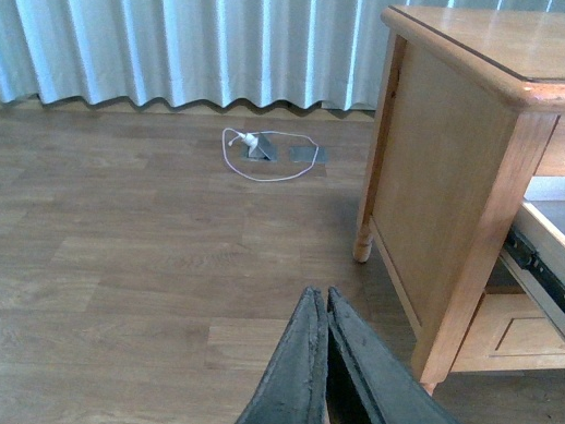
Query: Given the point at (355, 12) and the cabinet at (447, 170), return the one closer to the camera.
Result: The cabinet at (447, 170).
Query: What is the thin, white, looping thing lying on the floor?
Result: A white cable
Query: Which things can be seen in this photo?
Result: A wooden desk, a curtain, a white cable, floor plates, a wood floor and dark gripper parts
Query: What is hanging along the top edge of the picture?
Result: It is a pale blue curtain hanging in folds.
